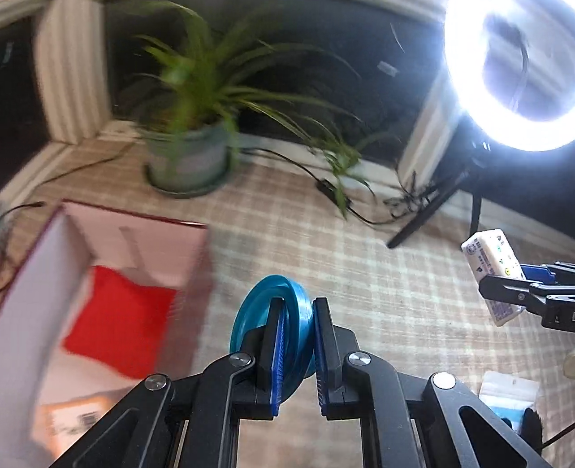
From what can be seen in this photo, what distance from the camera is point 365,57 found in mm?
357

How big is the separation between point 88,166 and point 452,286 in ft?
2.214

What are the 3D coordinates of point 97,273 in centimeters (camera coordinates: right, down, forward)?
(-20.5, 4.2, 24.3)

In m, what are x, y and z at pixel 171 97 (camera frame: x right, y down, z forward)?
(-0.193, -0.224, 0.387)

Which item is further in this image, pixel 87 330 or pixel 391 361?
pixel 391 361

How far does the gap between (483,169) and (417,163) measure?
0.150 meters

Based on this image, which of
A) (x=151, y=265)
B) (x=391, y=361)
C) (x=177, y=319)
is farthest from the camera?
(x=151, y=265)

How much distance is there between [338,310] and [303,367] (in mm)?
220

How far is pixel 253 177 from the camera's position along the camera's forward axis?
0.458 metres

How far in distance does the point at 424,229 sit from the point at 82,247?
0.523 m

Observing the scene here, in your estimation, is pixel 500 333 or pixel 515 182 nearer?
pixel 500 333

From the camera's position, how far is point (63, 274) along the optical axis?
0.245 m

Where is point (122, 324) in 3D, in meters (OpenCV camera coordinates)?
(-0.155, 0.084, 0.215)

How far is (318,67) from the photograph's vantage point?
38.3 cm

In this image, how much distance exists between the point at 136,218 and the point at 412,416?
26.1 centimetres

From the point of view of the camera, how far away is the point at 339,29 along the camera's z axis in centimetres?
33.0

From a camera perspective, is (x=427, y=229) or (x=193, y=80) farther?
(x=427, y=229)

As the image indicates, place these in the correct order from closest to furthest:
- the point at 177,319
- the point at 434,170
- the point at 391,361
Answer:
the point at 177,319 → the point at 391,361 → the point at 434,170

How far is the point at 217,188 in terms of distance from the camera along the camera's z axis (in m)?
0.424

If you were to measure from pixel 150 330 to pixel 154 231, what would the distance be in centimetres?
9.5

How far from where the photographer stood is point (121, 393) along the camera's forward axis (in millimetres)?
203

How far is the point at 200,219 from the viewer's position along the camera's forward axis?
377mm

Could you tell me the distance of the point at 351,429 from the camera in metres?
0.219
